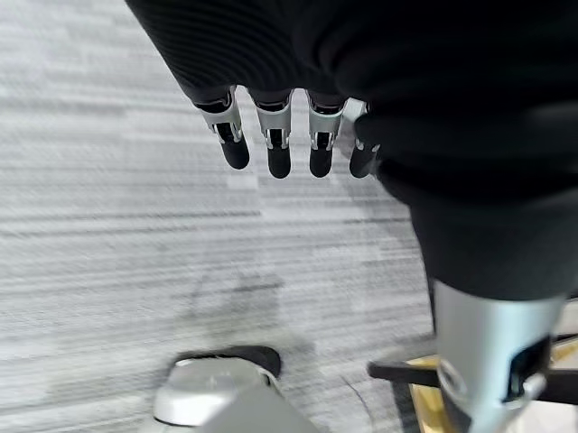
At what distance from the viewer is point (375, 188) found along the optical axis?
743 mm

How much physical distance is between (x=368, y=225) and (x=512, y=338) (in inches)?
25.45

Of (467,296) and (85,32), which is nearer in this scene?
(467,296)

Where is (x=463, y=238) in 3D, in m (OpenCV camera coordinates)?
(0.037, 0.001, 0.061)

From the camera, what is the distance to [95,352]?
1.606 feet

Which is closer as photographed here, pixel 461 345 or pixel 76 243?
pixel 461 345

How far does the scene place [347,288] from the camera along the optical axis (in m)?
0.631

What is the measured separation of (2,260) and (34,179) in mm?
168

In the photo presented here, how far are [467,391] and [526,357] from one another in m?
0.021

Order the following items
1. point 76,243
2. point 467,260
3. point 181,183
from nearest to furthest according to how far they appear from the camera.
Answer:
point 467,260
point 76,243
point 181,183

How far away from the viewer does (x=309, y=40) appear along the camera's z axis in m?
0.061

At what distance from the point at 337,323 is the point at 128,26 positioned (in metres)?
0.936

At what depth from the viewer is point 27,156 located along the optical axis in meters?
0.580

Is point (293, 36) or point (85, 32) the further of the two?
point (85, 32)

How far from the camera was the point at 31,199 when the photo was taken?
552mm

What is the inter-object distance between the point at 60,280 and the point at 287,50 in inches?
24.68

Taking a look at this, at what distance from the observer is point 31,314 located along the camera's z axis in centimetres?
48.7

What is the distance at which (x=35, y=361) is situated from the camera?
1.531ft

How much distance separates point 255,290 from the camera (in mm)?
585

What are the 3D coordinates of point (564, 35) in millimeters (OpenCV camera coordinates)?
(40, -29, 41)

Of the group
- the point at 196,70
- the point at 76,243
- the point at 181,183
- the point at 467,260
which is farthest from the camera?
the point at 181,183

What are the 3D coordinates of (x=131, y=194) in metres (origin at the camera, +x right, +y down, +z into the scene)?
(-0.346, -0.082, 0.599)

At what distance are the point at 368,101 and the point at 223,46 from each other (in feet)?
0.135
